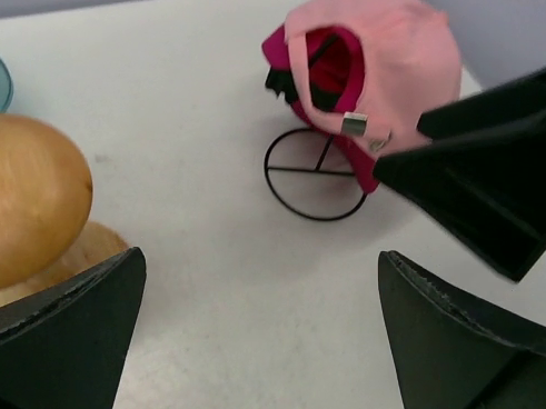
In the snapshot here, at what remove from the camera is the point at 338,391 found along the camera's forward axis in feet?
1.495

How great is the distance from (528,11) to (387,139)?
0.513 meters

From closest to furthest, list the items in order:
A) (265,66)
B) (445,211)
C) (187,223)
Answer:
(445,211)
(187,223)
(265,66)

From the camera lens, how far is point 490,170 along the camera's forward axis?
174mm

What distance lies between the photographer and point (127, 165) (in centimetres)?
52.9

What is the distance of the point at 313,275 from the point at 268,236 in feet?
0.229

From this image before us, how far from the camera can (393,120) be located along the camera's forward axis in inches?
14.91

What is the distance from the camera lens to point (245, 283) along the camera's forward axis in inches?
19.27

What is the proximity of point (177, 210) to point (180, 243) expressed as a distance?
0.043 metres

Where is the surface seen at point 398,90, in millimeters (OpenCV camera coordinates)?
(107, -97, 370)

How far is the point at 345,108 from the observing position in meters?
0.388

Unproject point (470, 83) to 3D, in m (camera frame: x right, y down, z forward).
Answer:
(0.341, -0.207, 0.745)

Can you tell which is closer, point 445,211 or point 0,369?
point 0,369

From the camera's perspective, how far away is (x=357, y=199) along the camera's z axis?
1.891 feet

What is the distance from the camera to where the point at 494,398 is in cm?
6.9

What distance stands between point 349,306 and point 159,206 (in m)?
0.249

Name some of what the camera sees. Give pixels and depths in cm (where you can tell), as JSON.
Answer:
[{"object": "magenta cap", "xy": [330, 62], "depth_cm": 40.7}, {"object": "black wire stand", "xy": [323, 155]}]

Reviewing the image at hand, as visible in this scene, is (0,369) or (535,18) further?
(535,18)
